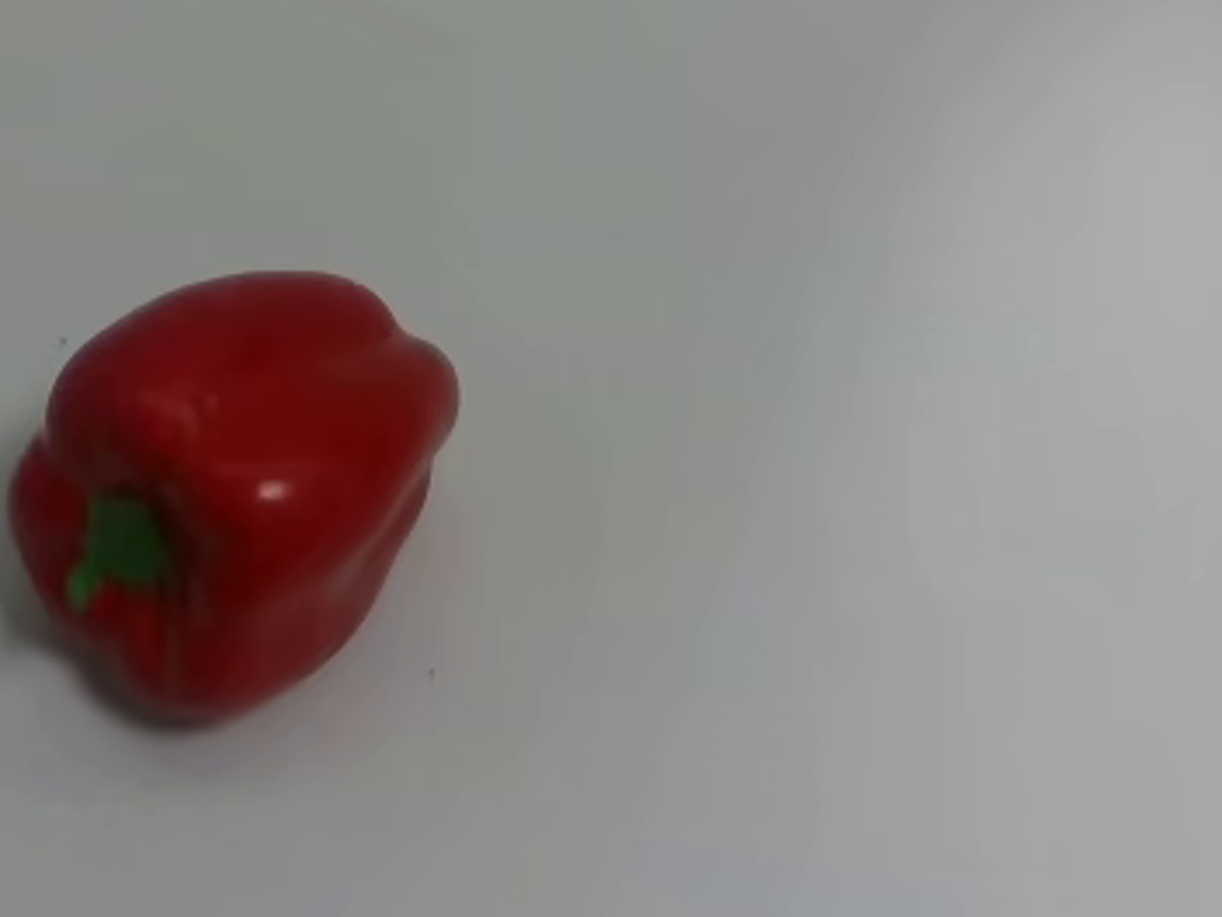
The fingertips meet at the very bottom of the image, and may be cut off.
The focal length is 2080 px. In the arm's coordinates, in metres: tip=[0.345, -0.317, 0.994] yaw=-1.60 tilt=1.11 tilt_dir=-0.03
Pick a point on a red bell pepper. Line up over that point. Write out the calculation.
Red bell pepper: at (241, 494)
Spot straight below the gripper: below the image
Gap right in the image ≈ -0.044 m
Gap up in the image ≈ 0.166 m
Image right, in the arm's axes = (cos(yaw), sin(yaw)) = (cos(-1.60), sin(-1.60)) = (-0.029, -1.000)
Image up, in the arm's axes = (-sin(yaw), cos(yaw)) = (1.000, -0.029)
Move = gap right × image right + gap up × image up = -0.044 × (-0.029, -1.000) + 0.166 × (1.000, -0.029) = (0.167, 0.039) m
Goal = tip + move = (0.345, -0.317) + (0.167, 0.039) = (0.512, -0.278) m
Distance to move = √(0.167² + 0.039²) = 0.171 m
Lined up already (within 0.02 m)? 0.171 ≥ 0.02, so no
